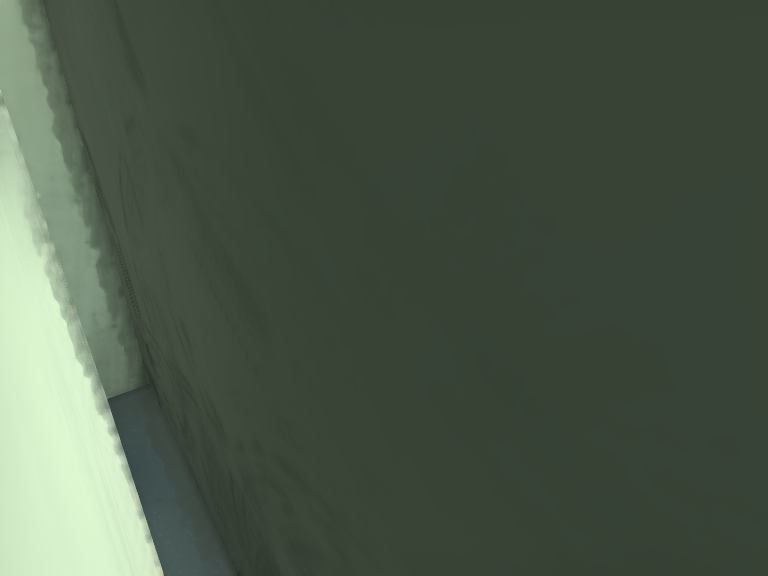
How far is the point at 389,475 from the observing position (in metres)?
0.308

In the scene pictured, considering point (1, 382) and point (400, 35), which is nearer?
point (1, 382)

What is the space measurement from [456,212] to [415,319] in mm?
70

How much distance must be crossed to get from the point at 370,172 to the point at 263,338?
0.910ft

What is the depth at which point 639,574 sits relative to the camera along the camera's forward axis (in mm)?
166

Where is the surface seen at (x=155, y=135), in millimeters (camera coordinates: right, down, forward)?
(-318, -212, 586)

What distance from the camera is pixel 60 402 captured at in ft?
0.549

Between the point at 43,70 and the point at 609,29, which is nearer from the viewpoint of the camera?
the point at 609,29

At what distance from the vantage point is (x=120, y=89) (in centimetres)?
68.7

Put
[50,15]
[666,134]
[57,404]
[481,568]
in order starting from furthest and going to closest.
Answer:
[50,15], [481,568], [57,404], [666,134]

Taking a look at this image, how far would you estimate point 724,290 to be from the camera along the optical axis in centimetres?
11.9

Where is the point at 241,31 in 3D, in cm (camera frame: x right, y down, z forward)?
(-10.4, -18.6, 30.6)

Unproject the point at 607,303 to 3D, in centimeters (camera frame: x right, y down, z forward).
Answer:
(7.8, 0.5, 14.7)

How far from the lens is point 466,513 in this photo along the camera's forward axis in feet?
0.806

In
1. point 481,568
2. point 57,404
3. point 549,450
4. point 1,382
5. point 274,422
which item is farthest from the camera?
point 274,422

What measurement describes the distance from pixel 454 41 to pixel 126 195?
978 mm

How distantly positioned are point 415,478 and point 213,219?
357 mm

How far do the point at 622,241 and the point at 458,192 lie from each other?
0.235ft

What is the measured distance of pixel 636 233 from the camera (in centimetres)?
13.4

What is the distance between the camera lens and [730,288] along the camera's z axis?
0.388 feet

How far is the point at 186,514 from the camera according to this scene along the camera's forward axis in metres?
1.319

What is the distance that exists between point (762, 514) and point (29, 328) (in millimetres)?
248

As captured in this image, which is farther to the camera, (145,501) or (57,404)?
(145,501)
